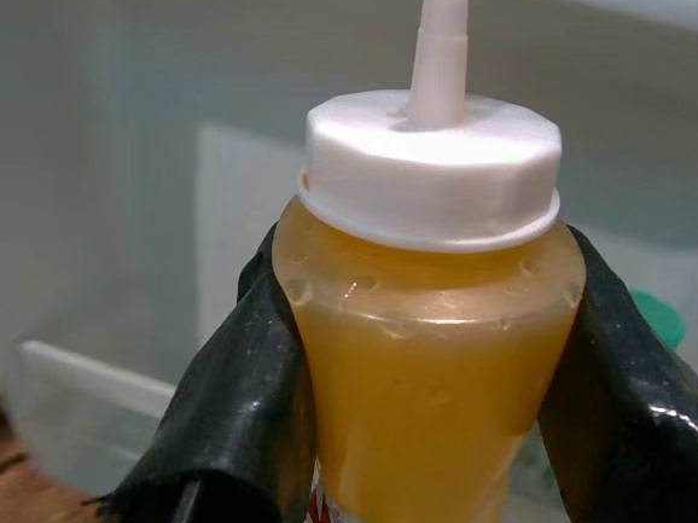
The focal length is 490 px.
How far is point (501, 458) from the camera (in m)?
0.072
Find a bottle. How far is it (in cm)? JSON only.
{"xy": [430, 271], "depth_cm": 5.8}
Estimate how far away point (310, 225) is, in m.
0.066
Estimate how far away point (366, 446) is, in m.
0.066
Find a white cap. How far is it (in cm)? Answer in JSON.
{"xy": [428, 168], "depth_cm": 5.4}
